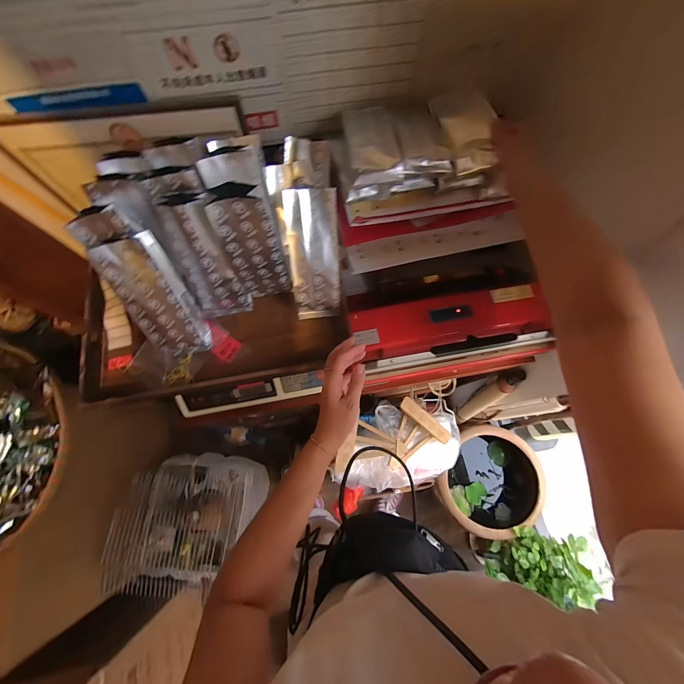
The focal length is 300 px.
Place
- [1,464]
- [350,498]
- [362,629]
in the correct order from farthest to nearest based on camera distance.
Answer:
1. [350,498]
2. [1,464]
3. [362,629]

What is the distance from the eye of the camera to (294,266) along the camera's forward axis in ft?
1.615

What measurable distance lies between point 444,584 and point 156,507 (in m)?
1.185

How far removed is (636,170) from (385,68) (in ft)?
1.583

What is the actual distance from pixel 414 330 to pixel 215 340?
446 millimetres

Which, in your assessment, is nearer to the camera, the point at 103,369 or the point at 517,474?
the point at 103,369

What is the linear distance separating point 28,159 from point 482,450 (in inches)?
57.18

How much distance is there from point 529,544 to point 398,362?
2.838ft

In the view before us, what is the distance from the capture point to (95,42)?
1.427 feet

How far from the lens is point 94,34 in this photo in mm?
428

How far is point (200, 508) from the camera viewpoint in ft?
2.888

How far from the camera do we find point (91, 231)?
41.2 cm

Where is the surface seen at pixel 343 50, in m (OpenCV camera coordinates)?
(0.003, -0.475, 0.487)

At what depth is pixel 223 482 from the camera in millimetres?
1213

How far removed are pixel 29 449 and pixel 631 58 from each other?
1405mm

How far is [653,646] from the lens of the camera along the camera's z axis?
0.517 feet

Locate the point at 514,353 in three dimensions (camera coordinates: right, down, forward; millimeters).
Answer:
(340, 23, 590)

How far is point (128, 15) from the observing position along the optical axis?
1.371 ft

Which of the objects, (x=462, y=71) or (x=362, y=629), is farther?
(x=462, y=71)

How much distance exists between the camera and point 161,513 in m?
1.092

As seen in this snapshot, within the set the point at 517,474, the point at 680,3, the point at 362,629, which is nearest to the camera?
the point at 362,629

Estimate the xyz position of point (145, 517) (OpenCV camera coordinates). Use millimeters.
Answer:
(-686, 612, 1042)

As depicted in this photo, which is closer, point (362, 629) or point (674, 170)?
point (362, 629)
